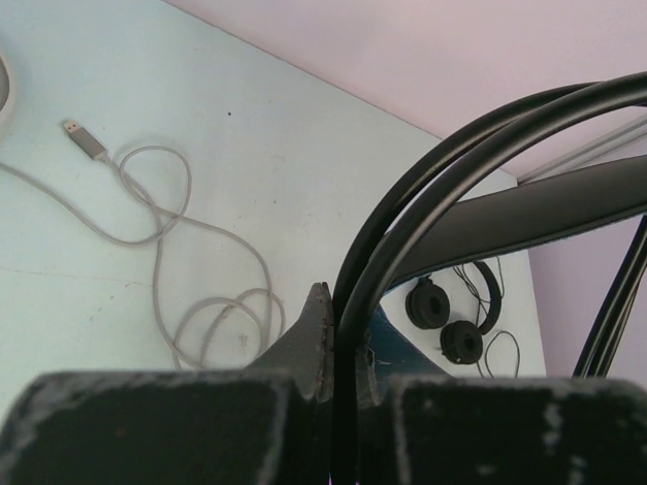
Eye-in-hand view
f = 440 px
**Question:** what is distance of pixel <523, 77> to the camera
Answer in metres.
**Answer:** The depth is 0.701 m.

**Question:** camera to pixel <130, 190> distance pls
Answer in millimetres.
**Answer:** Around 504 mm.

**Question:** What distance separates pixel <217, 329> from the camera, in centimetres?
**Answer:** 50.8 cm.

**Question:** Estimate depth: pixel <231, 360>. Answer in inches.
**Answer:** I'd estimate 19.9 in.

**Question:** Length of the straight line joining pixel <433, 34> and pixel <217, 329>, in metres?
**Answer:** roughly 0.508 m

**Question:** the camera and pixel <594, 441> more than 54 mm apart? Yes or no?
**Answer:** No.

